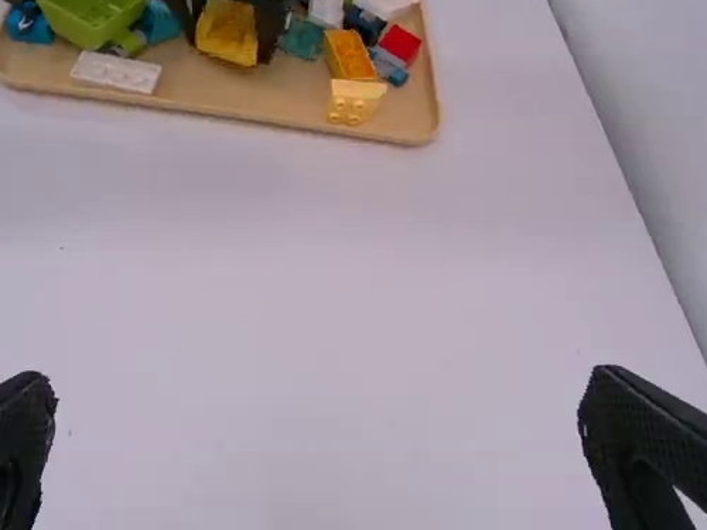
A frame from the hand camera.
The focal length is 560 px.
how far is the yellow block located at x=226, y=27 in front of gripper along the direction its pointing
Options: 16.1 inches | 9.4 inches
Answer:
16.1 inches
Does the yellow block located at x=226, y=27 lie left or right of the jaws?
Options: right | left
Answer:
left
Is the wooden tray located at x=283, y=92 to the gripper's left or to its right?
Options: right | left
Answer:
left
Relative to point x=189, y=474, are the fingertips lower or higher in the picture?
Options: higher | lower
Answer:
higher
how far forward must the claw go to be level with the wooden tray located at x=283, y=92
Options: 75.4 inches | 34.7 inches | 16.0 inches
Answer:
16.0 inches
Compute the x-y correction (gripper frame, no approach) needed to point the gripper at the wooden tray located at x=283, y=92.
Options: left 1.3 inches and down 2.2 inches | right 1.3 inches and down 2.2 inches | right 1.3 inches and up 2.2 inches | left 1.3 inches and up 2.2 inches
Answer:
left 1.3 inches and down 2.2 inches
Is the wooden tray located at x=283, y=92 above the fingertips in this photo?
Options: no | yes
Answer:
yes
